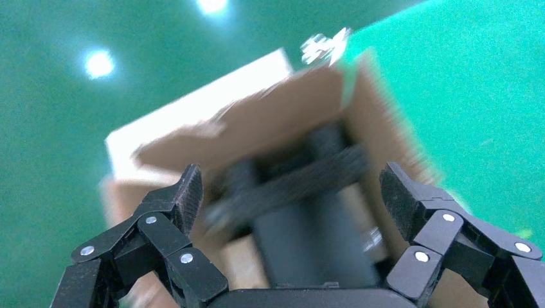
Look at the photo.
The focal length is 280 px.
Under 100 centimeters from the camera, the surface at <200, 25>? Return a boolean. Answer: True
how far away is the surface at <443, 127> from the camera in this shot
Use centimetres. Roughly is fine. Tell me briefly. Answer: 41 centimeters or so.
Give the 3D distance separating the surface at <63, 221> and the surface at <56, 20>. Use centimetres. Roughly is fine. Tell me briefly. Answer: Approximately 40 centimeters.
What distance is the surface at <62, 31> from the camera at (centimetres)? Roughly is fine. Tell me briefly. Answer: The surface at <62, 31> sits about 55 centimeters away.
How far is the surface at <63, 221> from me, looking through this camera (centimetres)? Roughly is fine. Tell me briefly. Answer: It's 50 centimeters away.
